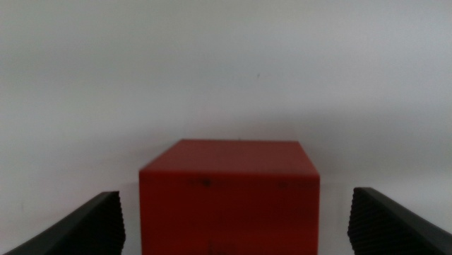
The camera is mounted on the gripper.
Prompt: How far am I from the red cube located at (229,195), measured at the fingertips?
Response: 27 mm.

